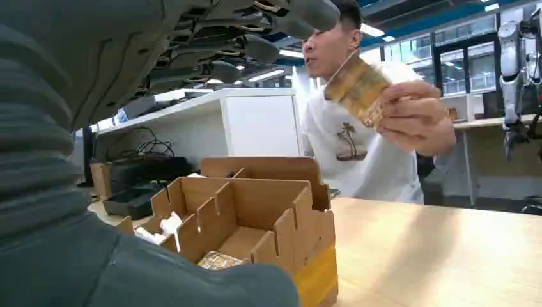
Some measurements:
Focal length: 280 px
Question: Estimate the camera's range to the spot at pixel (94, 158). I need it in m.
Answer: It's 1.136 m away.

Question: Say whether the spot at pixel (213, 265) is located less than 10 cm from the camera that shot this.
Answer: No.

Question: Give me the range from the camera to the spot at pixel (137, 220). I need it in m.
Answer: I'd say 0.626 m.

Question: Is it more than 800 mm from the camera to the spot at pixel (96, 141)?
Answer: Yes.

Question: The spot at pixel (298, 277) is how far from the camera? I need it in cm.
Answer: Around 20.7 cm.

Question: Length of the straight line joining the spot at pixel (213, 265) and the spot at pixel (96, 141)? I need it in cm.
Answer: Somewhere around 117.3 cm.

